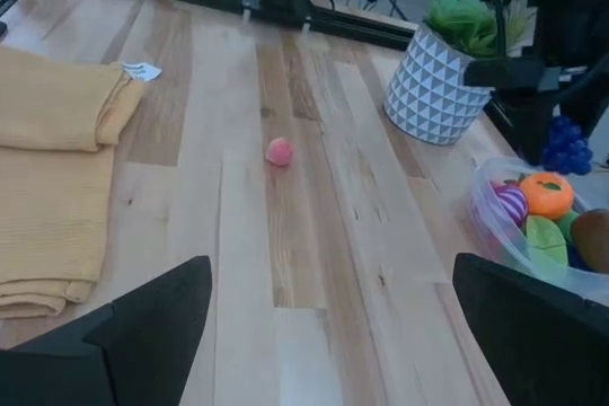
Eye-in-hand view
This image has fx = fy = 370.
### to get to the plant pot located at <434, 106>, which way does the gripper go and how far on each axis
16.3 centimetres to the right, 1.0 centimetres up, 39.1 centimetres forward

### is the brown fruit located at <605, 235> left of the jaws
Return a boolean.
false

### Along the tool's pointing axis, how far past the tip is the brown fruit located at <605, 235>?
21.7 centimetres

